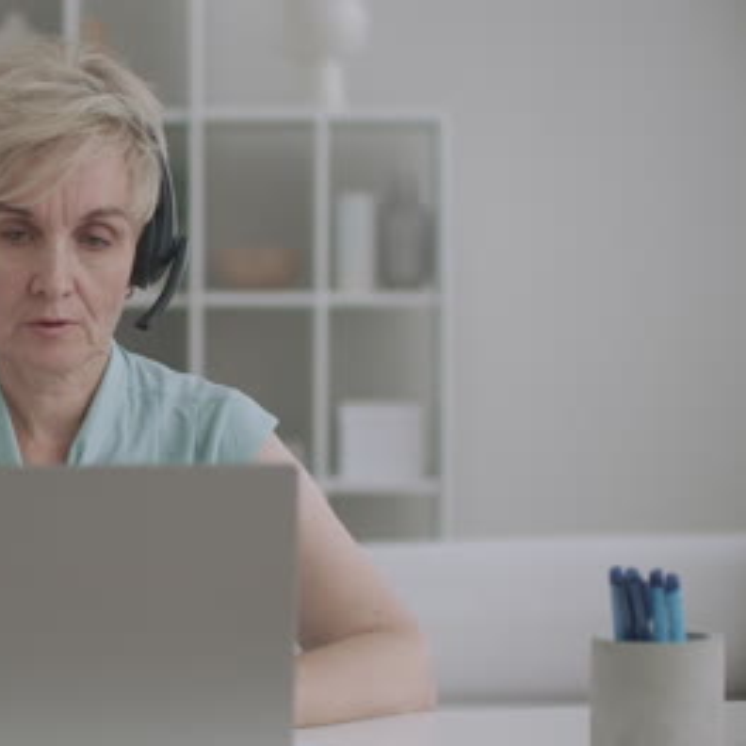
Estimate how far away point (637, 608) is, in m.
1.59
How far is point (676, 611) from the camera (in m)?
1.59
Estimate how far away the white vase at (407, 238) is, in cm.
423.5
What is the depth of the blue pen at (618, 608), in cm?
159.4
